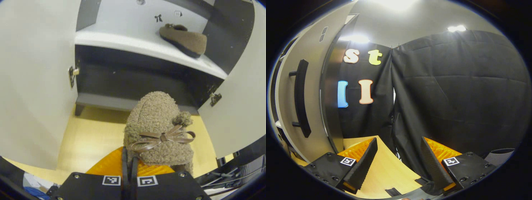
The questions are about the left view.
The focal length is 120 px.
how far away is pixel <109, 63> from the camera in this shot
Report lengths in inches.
17.1 inches or so.

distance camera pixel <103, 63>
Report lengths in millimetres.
434 millimetres.

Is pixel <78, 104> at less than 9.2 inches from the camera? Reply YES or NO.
NO

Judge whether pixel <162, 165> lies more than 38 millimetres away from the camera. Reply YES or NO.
YES

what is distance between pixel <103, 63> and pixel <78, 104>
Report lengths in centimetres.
Somewhere around 22.5 centimetres.

